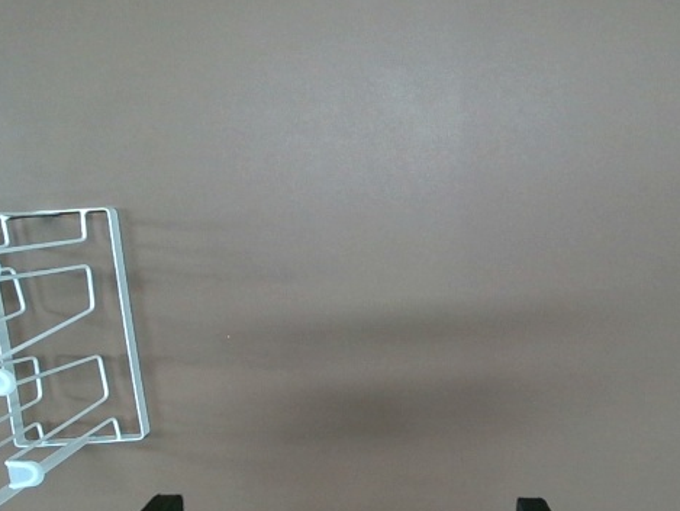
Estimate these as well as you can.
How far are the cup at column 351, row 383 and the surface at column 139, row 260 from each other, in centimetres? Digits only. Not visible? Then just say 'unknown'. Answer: unknown
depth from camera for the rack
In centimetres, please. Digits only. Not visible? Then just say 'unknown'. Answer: 56.8
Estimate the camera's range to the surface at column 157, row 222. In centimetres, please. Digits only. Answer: 54.2
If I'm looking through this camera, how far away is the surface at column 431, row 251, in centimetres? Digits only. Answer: 51.2
